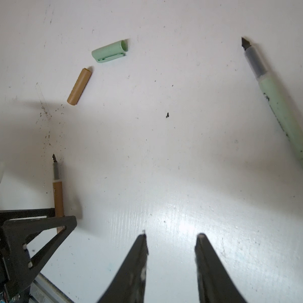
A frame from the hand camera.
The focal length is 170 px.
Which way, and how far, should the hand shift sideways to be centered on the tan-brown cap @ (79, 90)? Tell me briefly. My estimate is 13.6 centimetres left.
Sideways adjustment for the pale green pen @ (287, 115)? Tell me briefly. I'd say 9.4 centimetres right.
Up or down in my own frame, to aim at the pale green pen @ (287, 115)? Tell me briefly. Camera frame says up.
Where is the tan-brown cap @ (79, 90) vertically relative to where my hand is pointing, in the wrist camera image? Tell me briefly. 4.4 centimetres up in the wrist view.
